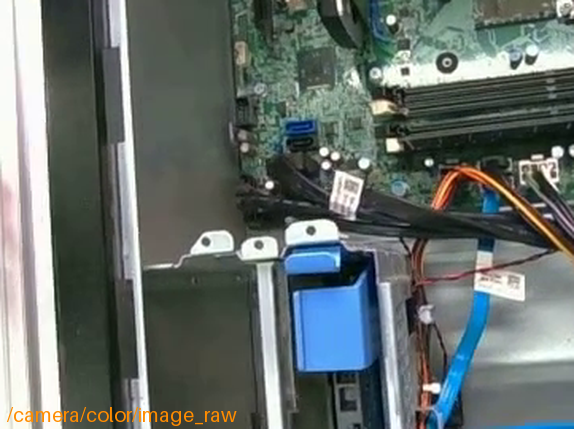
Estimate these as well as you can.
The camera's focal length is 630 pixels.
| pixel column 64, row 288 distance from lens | 21.0 cm |
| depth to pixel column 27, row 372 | 42.1 cm |
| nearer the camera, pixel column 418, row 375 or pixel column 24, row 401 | Pixel column 418, row 375 |
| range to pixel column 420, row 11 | 34.2 cm |
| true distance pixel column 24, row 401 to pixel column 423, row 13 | 34.2 cm |
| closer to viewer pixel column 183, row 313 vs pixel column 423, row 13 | Pixel column 183, row 313 |
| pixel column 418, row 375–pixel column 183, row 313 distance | 10.7 cm |
